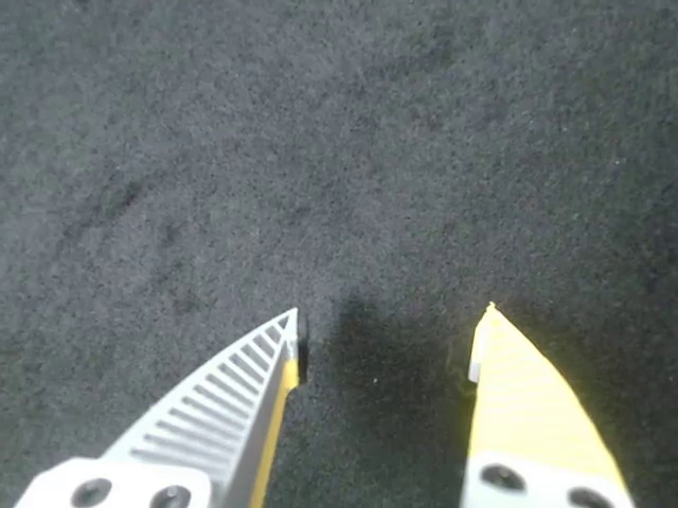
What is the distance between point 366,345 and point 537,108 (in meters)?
0.08

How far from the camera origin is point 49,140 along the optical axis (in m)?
0.15

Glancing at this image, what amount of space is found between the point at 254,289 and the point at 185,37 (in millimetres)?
78

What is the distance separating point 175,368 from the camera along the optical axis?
0.15m

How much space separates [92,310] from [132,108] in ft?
0.21

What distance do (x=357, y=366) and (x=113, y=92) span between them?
111mm

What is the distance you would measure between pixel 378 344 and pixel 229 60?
9.5cm

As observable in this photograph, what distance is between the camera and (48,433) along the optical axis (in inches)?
6.08

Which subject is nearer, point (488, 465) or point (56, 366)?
point (488, 465)

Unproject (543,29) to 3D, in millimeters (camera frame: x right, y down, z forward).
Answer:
(59, -60, 132)

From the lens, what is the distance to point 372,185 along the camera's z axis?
13.9cm

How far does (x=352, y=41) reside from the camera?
0.454 ft

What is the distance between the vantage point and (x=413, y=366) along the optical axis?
14.0cm

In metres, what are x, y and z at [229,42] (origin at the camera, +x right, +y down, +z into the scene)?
(-0.029, -0.061, 0.142)

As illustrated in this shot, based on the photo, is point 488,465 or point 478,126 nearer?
point 488,465

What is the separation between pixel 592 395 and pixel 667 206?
0.183ft

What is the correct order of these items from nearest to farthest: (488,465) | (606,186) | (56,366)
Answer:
(488,465), (606,186), (56,366)

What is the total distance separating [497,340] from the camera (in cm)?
11.2

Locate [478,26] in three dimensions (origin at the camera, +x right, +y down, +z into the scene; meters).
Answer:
(0.042, -0.062, 0.134)

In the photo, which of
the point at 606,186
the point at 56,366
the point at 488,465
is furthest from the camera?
the point at 56,366

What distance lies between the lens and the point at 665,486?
13.4 cm

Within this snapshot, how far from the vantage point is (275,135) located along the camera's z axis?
14.2 cm

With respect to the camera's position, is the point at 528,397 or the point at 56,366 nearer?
the point at 528,397
